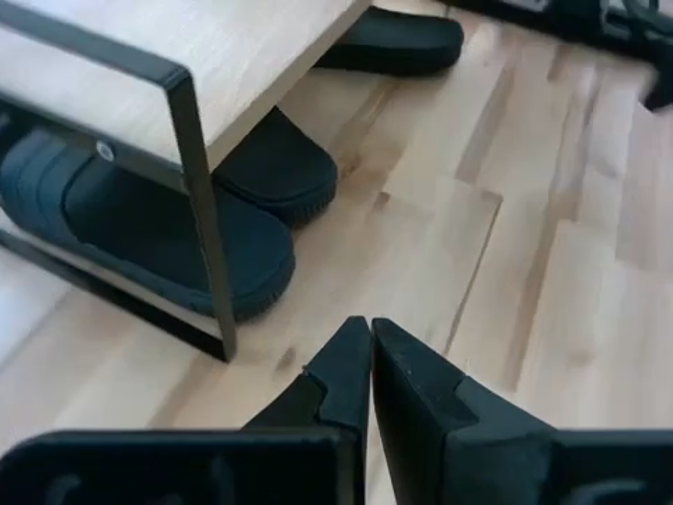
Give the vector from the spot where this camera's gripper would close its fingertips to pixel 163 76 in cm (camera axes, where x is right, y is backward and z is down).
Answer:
(-5.5, -1.3, -6.8)

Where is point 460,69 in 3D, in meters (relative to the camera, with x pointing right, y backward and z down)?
(0.123, -0.455, -0.182)

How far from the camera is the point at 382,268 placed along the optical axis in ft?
1.002

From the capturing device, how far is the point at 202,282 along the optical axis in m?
0.257

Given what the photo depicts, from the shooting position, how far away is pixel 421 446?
2.60 inches

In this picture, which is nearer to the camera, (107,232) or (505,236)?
(107,232)

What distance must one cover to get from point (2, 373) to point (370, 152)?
0.290 metres

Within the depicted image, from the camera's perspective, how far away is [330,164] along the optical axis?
1.052 feet

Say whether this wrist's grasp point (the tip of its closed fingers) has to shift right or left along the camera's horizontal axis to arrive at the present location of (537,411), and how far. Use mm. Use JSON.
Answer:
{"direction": "right", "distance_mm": 106}

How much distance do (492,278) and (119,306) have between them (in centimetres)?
24.1

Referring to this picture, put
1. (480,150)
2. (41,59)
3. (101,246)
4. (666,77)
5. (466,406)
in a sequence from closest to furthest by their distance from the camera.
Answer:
(466,406) → (41,59) → (101,246) → (666,77) → (480,150)

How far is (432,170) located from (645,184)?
17.9 centimetres

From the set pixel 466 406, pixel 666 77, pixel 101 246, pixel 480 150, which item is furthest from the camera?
pixel 480 150

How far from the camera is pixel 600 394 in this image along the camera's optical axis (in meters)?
0.266

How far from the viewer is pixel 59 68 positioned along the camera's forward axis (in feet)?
0.557

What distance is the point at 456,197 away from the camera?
0.350 metres

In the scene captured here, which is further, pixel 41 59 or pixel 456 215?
pixel 456 215

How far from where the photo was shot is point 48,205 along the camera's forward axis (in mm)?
255

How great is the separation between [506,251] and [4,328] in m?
0.324

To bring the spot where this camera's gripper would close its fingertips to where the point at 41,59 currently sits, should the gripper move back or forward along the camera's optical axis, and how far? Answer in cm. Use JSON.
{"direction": "forward", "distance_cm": 6.3}

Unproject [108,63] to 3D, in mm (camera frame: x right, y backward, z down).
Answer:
(-64, -126, -53)

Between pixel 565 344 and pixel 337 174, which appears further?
pixel 337 174

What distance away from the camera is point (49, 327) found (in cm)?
26.2

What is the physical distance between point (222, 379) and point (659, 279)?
0.995 feet

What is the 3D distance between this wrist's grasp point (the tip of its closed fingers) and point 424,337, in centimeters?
17.8

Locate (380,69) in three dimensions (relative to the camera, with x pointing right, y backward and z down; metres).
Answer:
(0.042, -0.430, -0.173)

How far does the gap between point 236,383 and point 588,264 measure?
253mm
